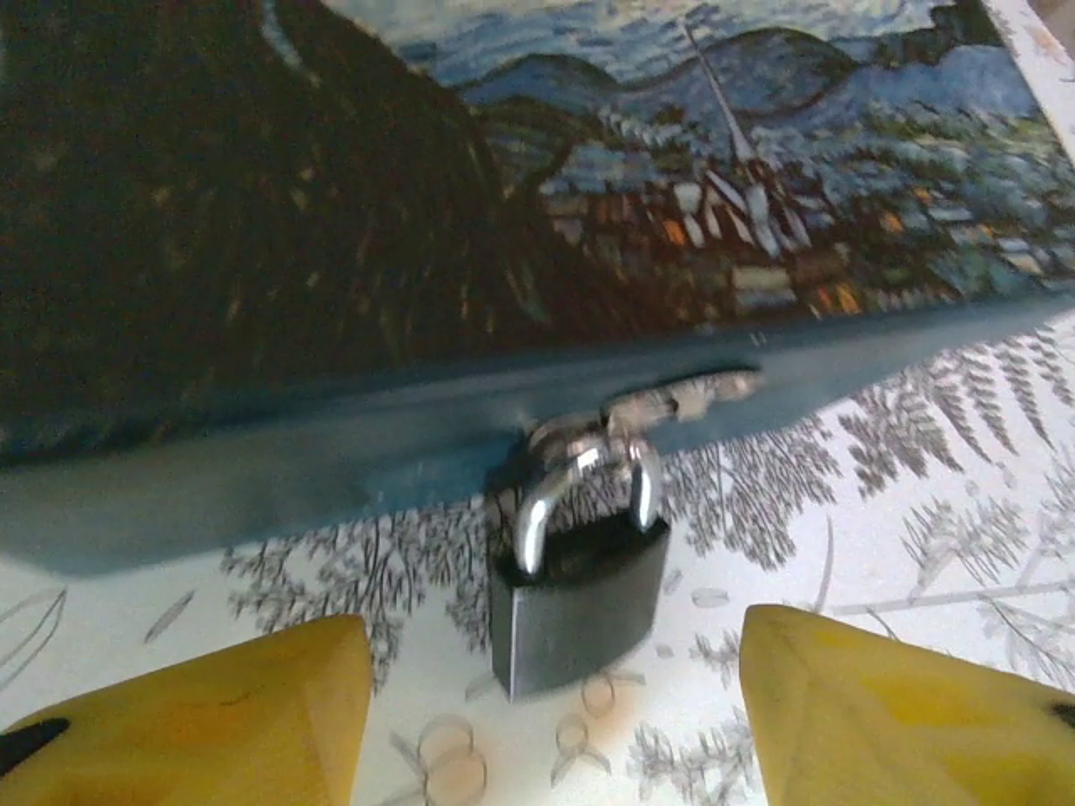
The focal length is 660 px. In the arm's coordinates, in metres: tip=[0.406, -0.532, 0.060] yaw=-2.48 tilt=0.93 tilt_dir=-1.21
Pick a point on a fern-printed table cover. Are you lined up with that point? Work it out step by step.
Fern-printed table cover: at (941, 506)
Going straight down, the gripper lands at: (521, 650)
Error right in the picture: about 0.126 m
Error up in the picture: about 0.039 m
Picture right, in the arm's axes = (cos(yaw), sin(yaw)) = (cos(-2.48), sin(-2.48)) = (-0.789, -0.614)
Picture up, in the arm's axes = (-sin(yaw), cos(yaw)) = (0.614, -0.789)
Move = error right * picture right + error up * picture up = 0.126 * (-0.789, -0.614) + 0.039 * (0.614, -0.789) = (-0.075, -0.108) m
Target = tip + move = (0.406, -0.532) + (-0.075, -0.108) = (0.331, -0.640) m
Length of the move = sqrt((-0.075)^2 + (-0.108)^2) = 0.131 m
Lined up (within 0.02 m)? 0.131 >= 0.02, so no
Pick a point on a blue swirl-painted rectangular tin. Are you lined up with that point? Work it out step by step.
Blue swirl-painted rectangular tin: at (506, 202)
Going straight down, the gripper lands at: (521, 650)
Error right in the picture: about -0.022 m
Error up in the picture: about 0.039 m
Picture right, in the arm's axes = (cos(yaw), sin(yaw)) = (cos(-2.48), sin(-2.48)) = (-0.789, -0.614)
Picture up, in the arm's axes = (-sin(yaw), cos(yaw)) = (0.614, -0.789)
Move = error right * picture right + error up * picture up = -0.022 * (-0.789, -0.614) + 0.039 * (0.614, -0.789) = (0.041, -0.017) m
Target = tip + move = (0.406, -0.532) + (0.041, -0.017) = (0.447, -0.549) m
Length of the move = sqrt(0.041^2 + (-0.017)^2) = 0.044 m
Lined up (within 0.02 m)? 0.044 >= 0.02, so no
